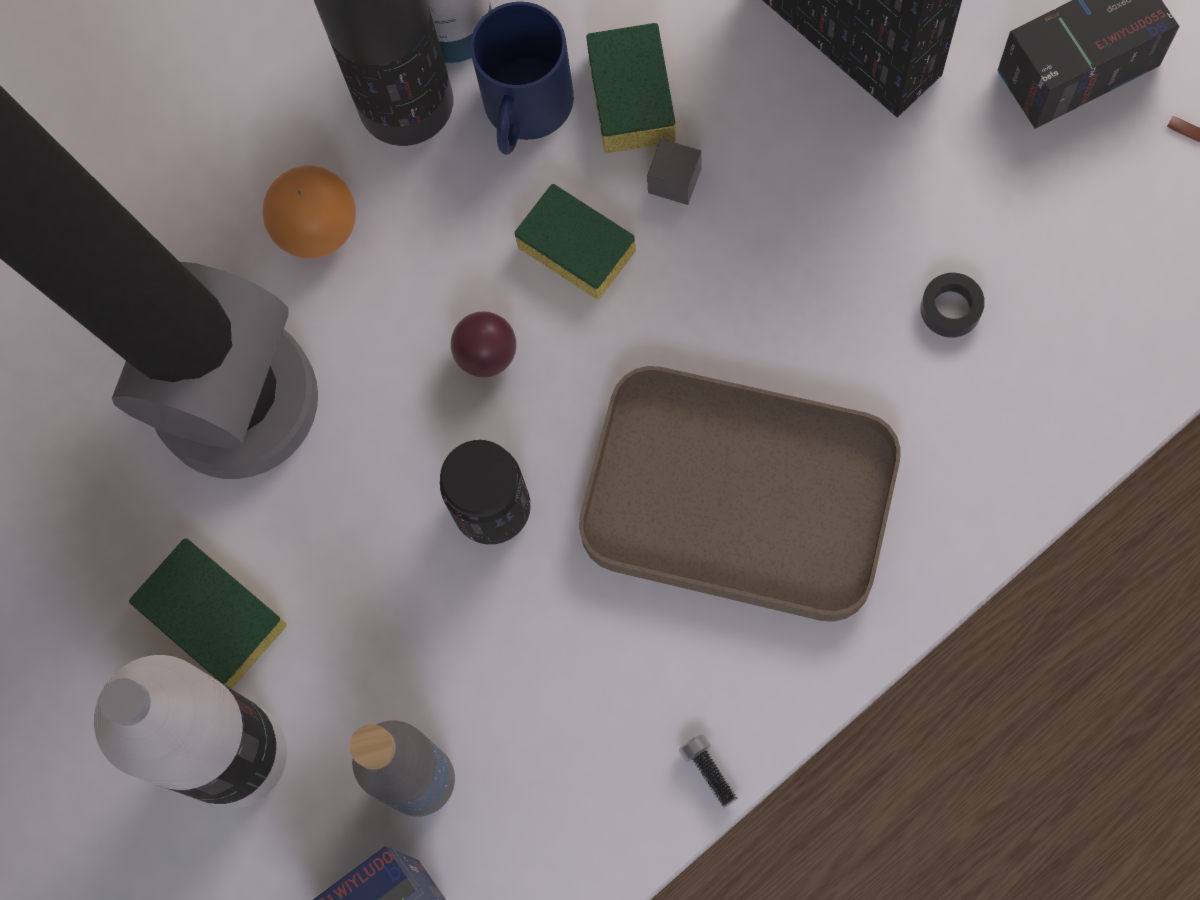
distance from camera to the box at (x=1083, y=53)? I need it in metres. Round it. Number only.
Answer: 1.6
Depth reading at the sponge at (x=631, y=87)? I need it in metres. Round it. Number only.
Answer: 1.6
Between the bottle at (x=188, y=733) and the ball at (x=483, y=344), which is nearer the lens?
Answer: bottle
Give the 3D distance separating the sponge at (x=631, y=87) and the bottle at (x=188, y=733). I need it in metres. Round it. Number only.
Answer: 0.7
